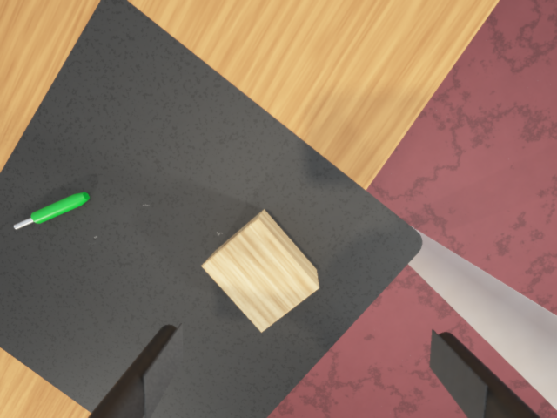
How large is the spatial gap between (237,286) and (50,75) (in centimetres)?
18.6

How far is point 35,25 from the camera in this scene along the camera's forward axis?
0.202 meters

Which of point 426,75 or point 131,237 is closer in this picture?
point 426,75

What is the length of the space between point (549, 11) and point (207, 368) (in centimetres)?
126.3

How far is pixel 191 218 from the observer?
0.704ft

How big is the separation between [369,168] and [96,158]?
7.23 inches

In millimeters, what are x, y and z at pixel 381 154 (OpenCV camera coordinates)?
(66, -35, 199)

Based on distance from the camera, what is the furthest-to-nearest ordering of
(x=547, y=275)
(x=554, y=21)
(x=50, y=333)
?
(x=547, y=275) > (x=554, y=21) > (x=50, y=333)

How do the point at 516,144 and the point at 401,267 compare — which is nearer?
the point at 401,267

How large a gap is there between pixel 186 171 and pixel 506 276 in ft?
3.854

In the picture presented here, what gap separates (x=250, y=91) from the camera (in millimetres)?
199

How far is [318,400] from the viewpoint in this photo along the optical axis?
114.3 centimetres

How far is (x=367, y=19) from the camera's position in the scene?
187 mm

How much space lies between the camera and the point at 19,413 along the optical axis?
0.251 meters

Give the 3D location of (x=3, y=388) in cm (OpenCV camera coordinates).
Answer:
(-21.9, 14.3, 24.8)

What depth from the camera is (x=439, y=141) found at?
3.184 ft

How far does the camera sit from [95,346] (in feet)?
0.774
